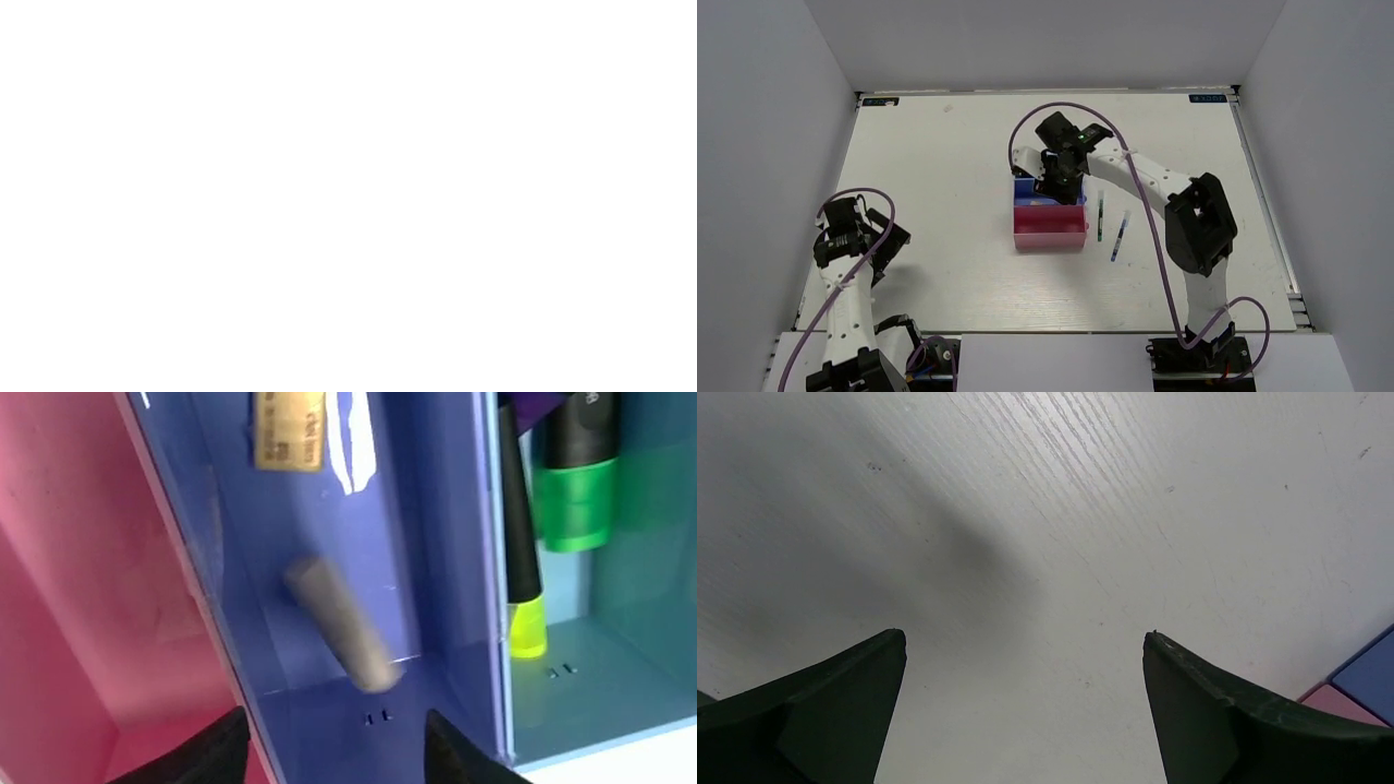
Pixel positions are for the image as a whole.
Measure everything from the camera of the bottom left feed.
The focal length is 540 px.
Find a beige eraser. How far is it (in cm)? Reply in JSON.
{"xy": [290, 429], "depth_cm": 16.9}
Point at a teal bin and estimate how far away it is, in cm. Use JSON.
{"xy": [660, 596], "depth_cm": 19.3}
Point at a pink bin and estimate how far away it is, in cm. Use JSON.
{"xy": [41, 553], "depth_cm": 18.8}
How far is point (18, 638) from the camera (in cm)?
17.6
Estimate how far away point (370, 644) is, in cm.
21.4
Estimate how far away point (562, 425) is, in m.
0.181
